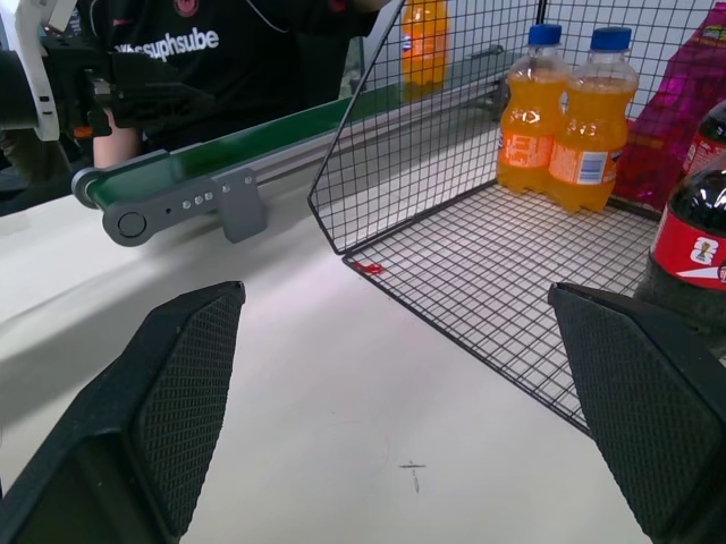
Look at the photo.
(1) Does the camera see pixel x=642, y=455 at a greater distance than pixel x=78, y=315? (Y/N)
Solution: N
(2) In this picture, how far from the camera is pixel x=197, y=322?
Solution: approx. 0.08 m
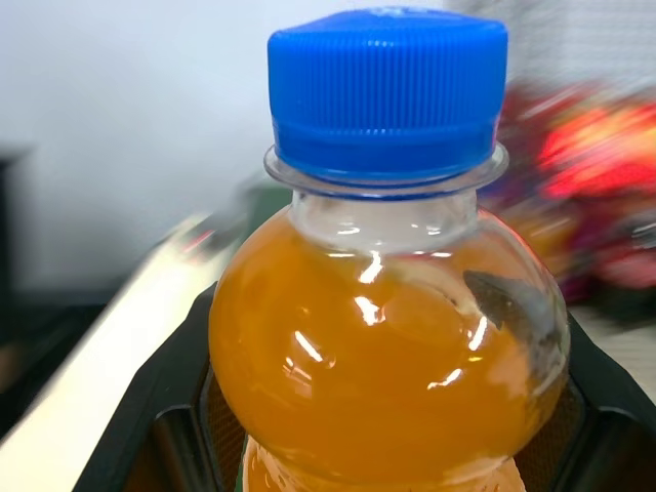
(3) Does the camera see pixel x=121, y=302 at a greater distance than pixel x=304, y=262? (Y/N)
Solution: Y
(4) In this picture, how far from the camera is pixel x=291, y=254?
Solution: approx. 0.07 m
